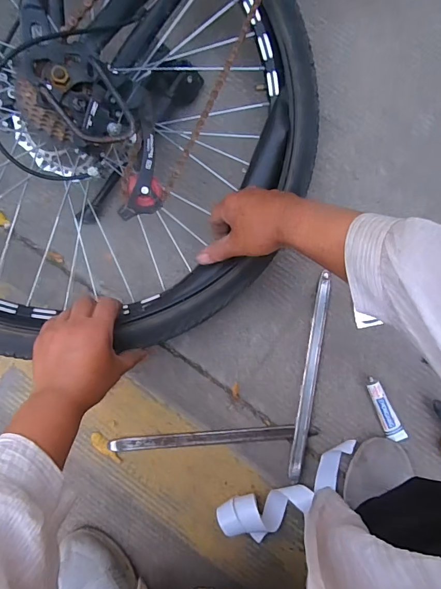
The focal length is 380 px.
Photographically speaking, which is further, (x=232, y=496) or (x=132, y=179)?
(x=232, y=496)

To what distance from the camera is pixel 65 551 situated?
0.51 meters

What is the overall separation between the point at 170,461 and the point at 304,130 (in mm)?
475

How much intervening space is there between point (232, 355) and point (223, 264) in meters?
0.15

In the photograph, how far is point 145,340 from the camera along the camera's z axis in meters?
0.45

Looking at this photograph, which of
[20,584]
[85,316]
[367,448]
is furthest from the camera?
[367,448]

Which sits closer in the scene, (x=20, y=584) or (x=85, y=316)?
(x=20, y=584)

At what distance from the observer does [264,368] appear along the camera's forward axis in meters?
0.54

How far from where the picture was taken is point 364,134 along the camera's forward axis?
21.50 inches

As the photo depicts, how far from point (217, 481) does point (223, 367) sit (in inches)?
6.27

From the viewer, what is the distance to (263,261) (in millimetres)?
480

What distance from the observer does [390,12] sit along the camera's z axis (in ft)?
1.83

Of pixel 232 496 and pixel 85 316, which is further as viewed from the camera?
pixel 232 496

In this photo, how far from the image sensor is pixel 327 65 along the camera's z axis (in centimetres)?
56.3

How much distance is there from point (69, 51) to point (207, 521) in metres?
0.60

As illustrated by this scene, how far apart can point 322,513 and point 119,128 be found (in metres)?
0.40

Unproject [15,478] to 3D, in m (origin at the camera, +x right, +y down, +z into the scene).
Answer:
(-0.156, 0.139, 0.289)

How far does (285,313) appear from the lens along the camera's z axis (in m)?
0.54

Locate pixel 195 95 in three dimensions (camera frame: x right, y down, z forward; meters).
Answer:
(-0.035, -0.280, 0.537)

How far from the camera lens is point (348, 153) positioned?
0.55 metres

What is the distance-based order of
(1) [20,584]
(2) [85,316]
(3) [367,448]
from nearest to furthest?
1. (1) [20,584]
2. (2) [85,316]
3. (3) [367,448]

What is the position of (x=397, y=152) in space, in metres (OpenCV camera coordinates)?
(0.249, -0.200, 0.537)
